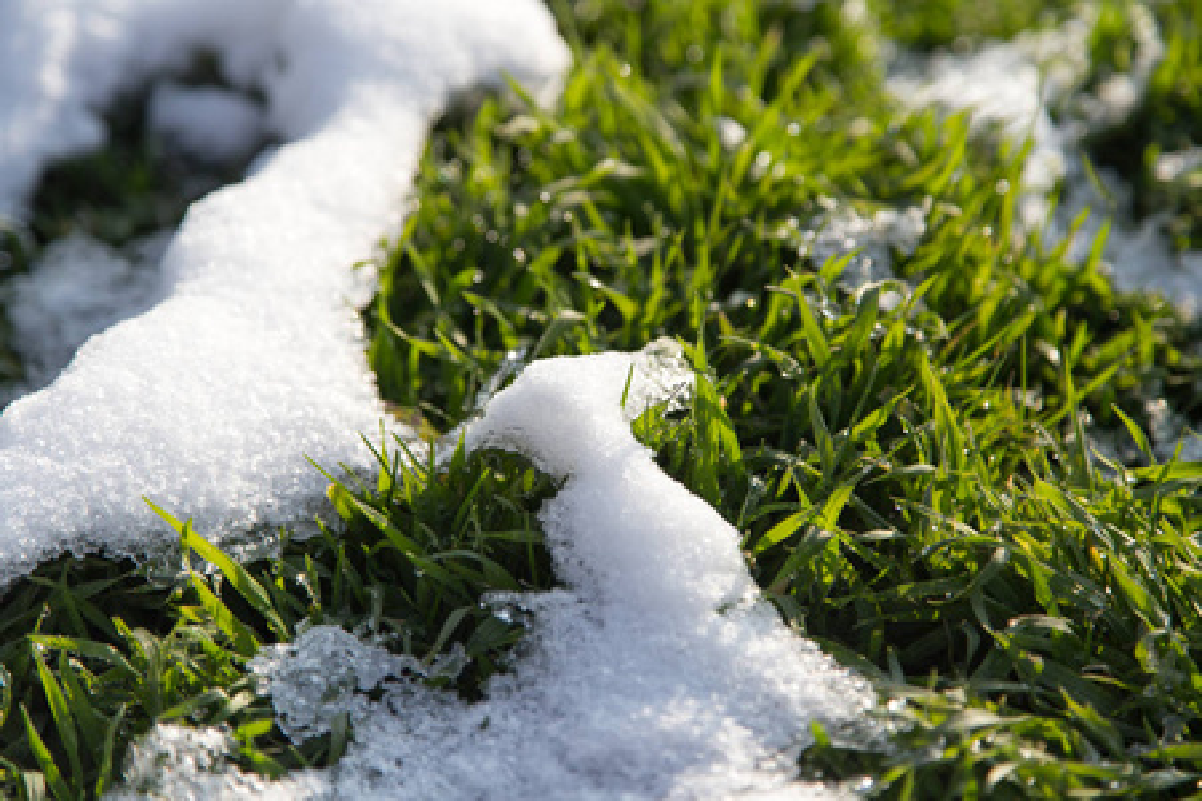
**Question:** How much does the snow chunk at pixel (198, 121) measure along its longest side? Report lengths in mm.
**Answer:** 65 millimetres

